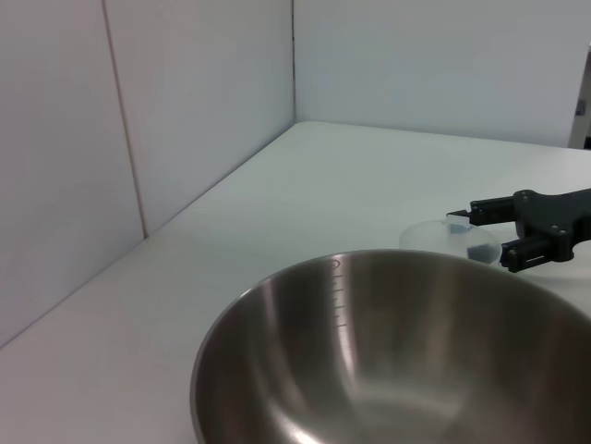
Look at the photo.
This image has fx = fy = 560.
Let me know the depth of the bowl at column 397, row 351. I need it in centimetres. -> Roughly 38.8 cm from the viewpoint.
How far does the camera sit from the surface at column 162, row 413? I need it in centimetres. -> 38.1 cm from the camera.
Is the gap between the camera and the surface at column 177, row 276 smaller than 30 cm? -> Nope.
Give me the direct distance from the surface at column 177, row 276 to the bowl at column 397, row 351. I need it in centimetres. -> About 22.6 cm.
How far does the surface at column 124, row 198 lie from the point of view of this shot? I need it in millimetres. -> Somewhere near 548 mm.
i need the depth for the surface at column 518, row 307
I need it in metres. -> Somewhere near 0.355 m.
